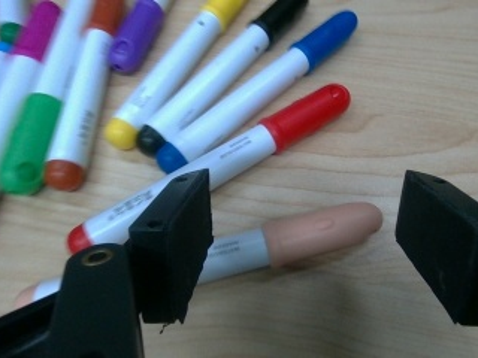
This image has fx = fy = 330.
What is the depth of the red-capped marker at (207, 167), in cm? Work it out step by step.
True size ≈ 1.4 cm
Opposite edges: (201, 156), (217, 185)
Size in the image = √((217 − 201)² + (185 − 156)²) = 33 px
Distance from the camera = focal length × true size ÷ size in the image = 330 × 1.4 ÷ 33 = 14.0 cm
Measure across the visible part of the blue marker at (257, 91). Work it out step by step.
True size ≈ 1.3 cm
Opposite edges: (250, 81), (266, 102)
Size in the image = √((266 − 250)² + (102 − 81)²) = 26 px
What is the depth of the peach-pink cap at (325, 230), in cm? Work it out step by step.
True size ≈ 4.6 cm
Opposite edges: (267, 245), (382, 217)
Size in the image = √((382 − 267)² + (245 − 217)²) = 118 px
Distance from the camera = focal length × true size ÷ size in the image = 330 × 4.6 ÷ 118 = 12.9 cm
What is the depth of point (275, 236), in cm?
11.9
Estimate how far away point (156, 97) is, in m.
0.15
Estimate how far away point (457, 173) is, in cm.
15.1
